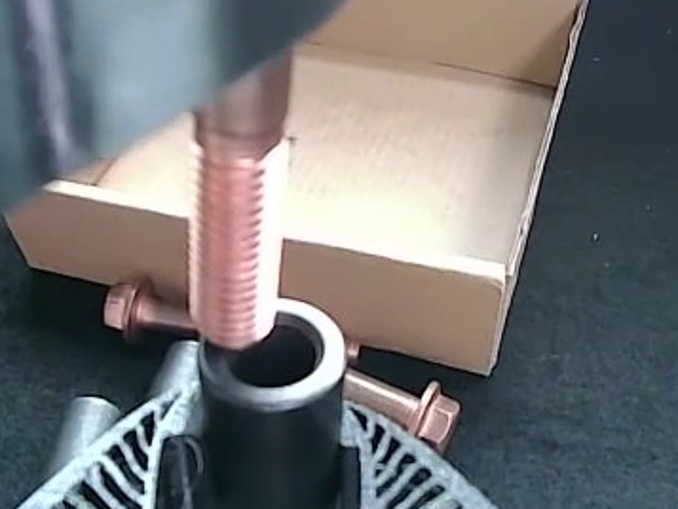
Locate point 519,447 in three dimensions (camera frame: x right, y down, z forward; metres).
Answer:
(0.049, 0.052, 0.235)

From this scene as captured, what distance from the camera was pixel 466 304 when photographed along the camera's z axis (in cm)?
22.8

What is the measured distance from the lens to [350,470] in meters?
0.12

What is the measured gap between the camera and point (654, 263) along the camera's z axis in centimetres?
28.5

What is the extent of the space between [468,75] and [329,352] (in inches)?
10.01

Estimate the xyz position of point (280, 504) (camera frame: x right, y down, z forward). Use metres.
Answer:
(-0.008, 0.035, 0.120)

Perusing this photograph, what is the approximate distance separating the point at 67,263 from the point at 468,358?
12.5 centimetres

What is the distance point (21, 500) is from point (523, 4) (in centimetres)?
24.0

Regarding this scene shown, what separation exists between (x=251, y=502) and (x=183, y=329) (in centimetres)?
13.9

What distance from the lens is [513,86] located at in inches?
13.57

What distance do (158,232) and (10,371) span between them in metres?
0.06

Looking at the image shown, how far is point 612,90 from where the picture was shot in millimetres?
355

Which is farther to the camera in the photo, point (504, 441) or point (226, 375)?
point (504, 441)

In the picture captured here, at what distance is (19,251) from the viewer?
11.35 inches

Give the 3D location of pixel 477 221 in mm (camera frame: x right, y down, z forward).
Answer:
(46, -11, 293)

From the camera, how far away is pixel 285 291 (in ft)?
0.80

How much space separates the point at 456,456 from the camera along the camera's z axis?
23.3 cm

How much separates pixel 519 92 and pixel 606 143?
39mm

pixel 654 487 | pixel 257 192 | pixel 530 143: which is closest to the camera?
pixel 257 192

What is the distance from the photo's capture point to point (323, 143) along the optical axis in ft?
1.06

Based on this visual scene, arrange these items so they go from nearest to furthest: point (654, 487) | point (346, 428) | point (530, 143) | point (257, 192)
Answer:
point (257, 192), point (346, 428), point (654, 487), point (530, 143)

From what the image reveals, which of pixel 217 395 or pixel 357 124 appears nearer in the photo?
pixel 217 395

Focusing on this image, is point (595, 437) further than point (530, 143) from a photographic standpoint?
No
